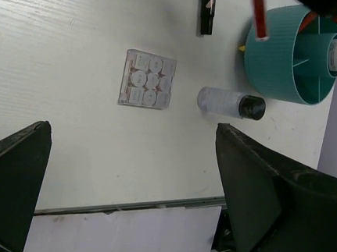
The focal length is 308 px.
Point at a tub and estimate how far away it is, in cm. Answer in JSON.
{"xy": [285, 64], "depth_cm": 41.1}
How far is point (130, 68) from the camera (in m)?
0.363
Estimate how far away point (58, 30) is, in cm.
31.2
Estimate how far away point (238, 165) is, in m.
0.113
